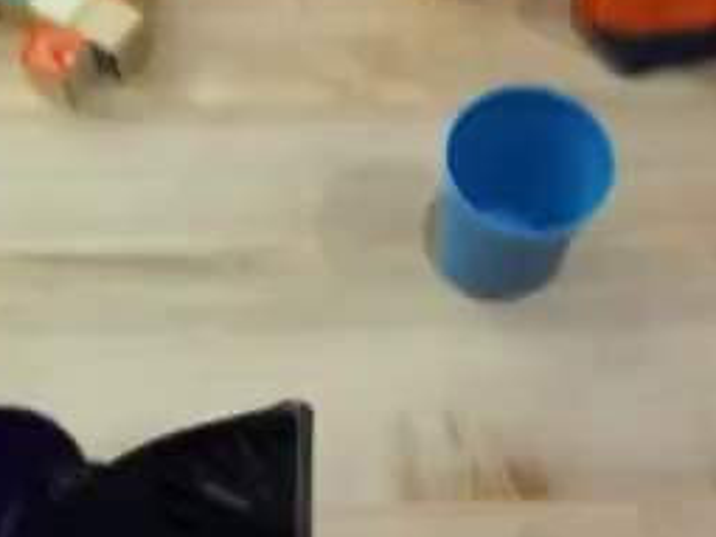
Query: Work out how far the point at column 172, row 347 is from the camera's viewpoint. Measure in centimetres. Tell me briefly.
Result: Approximately 51.9 cm.
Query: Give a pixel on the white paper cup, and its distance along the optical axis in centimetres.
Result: This photo doesn't show any white paper cup.
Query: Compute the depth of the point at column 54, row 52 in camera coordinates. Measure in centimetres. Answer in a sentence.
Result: The depth is 55.5 cm.
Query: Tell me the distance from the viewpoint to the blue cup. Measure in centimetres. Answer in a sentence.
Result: The camera is 53.5 cm from the blue cup.
